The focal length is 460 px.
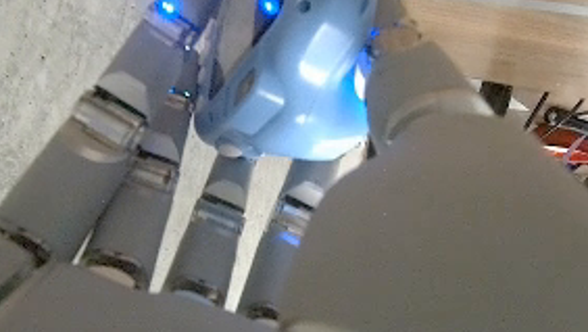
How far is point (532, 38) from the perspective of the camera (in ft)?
1.748

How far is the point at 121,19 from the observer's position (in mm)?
646

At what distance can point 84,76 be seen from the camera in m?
0.599

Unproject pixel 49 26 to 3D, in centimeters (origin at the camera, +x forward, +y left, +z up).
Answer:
(52.6, 28.2, 14.8)

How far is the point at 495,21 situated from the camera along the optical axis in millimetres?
516

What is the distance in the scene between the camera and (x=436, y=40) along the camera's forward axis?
608mm

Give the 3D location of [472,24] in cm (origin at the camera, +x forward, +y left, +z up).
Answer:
(53.5, -20.1, 14.8)

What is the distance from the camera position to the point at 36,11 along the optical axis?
504 mm

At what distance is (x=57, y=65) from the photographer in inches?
21.68

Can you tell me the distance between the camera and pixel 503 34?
541 mm

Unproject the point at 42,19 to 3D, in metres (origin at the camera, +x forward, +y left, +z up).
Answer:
(0.514, 0.283, 0.151)

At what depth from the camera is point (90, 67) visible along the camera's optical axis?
1.990ft
